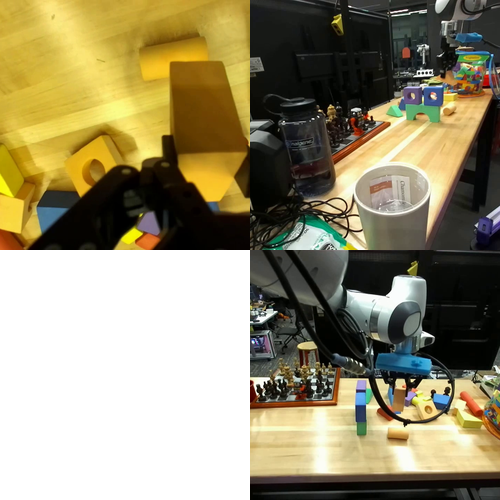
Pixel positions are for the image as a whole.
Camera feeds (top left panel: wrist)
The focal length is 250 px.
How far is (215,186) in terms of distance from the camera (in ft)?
0.514

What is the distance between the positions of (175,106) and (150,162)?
36mm

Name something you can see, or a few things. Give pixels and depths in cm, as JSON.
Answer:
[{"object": "tan cylinder", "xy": [160, 59], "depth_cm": 27.5}, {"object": "pale wooden counter", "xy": [67, 101], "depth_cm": 35.5}, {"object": "tan rectangular block", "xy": [204, 109], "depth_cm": 14.2}]

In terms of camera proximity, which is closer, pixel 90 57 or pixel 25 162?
pixel 90 57

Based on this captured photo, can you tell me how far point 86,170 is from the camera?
1.218 feet

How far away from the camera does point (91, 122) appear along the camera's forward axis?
365 mm

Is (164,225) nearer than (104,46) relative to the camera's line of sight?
Yes

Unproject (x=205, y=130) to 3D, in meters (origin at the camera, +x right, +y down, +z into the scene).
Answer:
(0.044, 0.003, 0.135)

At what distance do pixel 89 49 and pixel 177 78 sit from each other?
0.187 metres

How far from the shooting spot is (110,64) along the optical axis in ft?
1.060

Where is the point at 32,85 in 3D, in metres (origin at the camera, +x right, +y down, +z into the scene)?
(-0.118, -0.051, 0.351)

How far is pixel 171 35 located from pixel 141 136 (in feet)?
0.473

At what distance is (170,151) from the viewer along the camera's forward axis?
0.140 meters

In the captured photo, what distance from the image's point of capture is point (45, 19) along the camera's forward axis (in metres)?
0.310

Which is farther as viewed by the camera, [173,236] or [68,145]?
[68,145]

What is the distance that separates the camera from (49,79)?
344 millimetres

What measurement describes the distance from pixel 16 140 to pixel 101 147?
0.135 m

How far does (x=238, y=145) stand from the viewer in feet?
0.419
